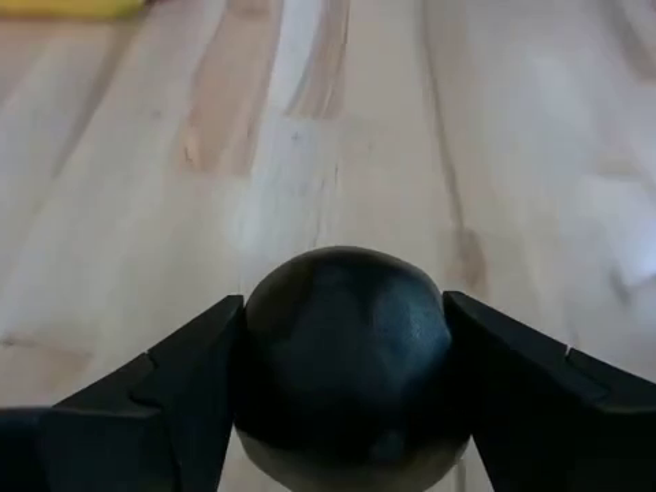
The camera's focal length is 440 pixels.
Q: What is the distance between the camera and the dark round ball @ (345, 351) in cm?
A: 8.1 centimeters
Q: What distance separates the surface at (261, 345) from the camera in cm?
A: 8.6 centimeters
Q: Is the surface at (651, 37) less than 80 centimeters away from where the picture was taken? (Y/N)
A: Y
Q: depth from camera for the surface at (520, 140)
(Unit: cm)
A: 25.3 centimeters
